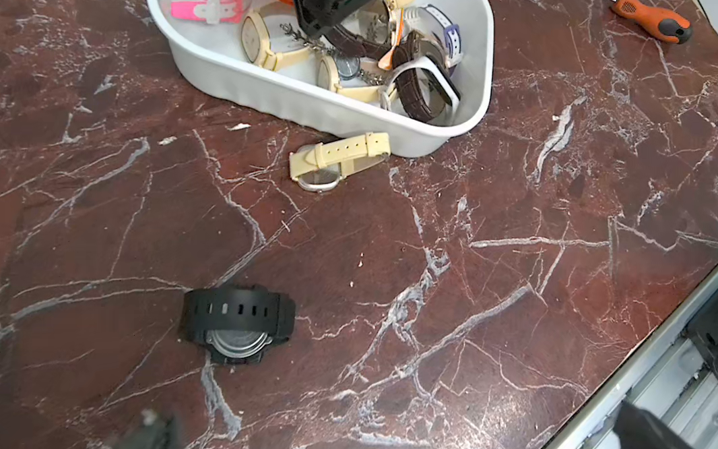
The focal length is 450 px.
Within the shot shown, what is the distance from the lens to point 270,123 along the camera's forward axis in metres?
0.35

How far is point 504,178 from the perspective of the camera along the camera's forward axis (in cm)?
39.2

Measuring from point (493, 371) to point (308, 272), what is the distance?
0.15 meters

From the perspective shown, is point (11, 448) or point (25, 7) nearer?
point (11, 448)

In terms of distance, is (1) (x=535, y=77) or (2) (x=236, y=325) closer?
(2) (x=236, y=325)

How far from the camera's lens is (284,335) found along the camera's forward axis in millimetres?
266

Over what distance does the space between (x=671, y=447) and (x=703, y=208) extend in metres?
0.48

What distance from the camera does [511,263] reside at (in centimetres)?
36.9

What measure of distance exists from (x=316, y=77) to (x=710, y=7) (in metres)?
0.63

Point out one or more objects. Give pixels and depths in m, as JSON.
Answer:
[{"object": "white storage box", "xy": [283, 99], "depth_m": 0.315}, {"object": "marble table", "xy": [33, 120], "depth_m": 0.307}]

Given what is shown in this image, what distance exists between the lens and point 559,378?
1.151 feet

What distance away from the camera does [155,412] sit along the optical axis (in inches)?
11.07

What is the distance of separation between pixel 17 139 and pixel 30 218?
0.05 meters

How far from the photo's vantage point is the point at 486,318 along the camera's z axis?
34.9 cm

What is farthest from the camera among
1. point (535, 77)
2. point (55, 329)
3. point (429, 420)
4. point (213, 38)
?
point (535, 77)

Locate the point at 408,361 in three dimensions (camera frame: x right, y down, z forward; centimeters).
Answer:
(3.7, 8.8, 32.5)

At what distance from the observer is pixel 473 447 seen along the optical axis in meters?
0.32

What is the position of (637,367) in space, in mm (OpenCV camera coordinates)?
(234, 110, 371)
